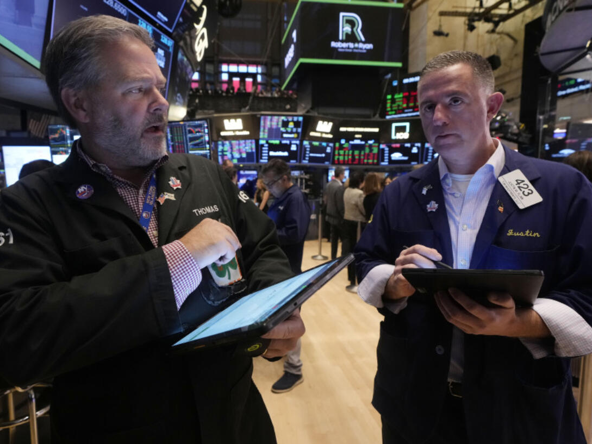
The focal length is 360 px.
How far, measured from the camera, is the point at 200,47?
4.88 meters

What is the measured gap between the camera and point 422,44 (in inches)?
499

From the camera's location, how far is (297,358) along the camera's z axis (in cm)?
301

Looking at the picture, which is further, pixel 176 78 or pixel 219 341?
pixel 176 78

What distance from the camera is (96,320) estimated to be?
0.68m

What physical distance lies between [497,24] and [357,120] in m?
5.84

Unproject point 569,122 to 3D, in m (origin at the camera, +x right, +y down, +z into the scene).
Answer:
(5.95, -2.17, 7.88)

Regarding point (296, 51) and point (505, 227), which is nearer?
point (505, 227)

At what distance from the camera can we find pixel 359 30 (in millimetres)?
8368

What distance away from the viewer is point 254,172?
854cm

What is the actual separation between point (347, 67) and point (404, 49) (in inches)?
264

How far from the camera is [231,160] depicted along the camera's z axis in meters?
7.88

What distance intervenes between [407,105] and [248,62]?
12.3 m

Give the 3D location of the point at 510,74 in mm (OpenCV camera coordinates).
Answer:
(6730, -4634, 11364)

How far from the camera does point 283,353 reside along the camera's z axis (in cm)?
93

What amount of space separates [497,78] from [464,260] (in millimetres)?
13268

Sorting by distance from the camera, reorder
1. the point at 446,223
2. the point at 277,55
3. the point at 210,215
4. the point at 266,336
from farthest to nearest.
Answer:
the point at 277,55 → the point at 446,223 → the point at 210,215 → the point at 266,336

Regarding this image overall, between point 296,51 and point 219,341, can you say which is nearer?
point 219,341

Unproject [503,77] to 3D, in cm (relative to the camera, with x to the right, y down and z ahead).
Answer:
(668, -466, 1164)

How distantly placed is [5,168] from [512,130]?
27.4 feet

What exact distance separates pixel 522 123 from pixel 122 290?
11.2 m

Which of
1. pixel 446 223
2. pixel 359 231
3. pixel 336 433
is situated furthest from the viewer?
pixel 359 231

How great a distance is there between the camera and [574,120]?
28.0 feet
